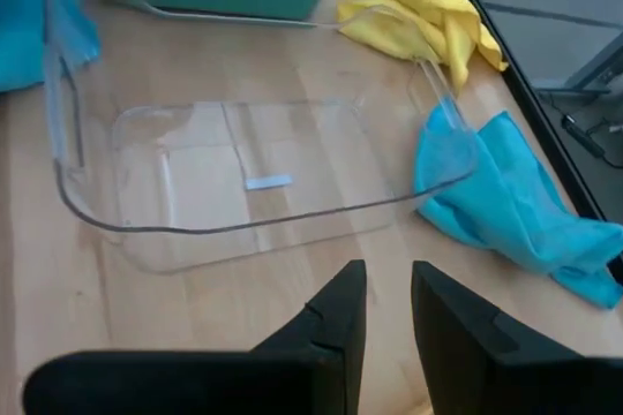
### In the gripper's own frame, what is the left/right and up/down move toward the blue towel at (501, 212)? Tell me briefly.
Move 12.0 centimeters right and 6.4 centimeters down.

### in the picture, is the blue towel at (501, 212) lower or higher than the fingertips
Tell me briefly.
The blue towel at (501, 212) is higher in the picture.

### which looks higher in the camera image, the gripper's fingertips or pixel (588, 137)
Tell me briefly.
In the camera image, pixel (588, 137) appears higher than the gripper's fingertips.

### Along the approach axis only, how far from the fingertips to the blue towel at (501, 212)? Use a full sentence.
The forward distance from the fingertips along the gripper's pointing direction to the blue towel at (501, 212) is 21.8 centimeters.

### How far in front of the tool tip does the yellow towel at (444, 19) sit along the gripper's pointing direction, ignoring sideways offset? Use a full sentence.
The approach depth from the fingertips to the yellow towel at (444, 19) is about 38.3 centimeters.

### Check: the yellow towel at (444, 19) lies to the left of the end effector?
No.

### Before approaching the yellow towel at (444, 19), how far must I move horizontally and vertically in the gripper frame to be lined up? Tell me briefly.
Move 9.1 centimeters right and 11.2 centimeters up.

